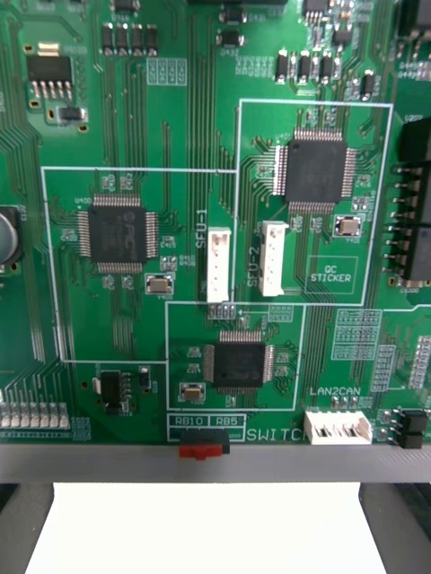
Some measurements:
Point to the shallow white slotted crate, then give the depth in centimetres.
Can't see any shallow white slotted crate.
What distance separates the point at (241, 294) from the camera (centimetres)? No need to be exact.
6
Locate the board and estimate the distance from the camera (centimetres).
(216, 224), 6 centimeters
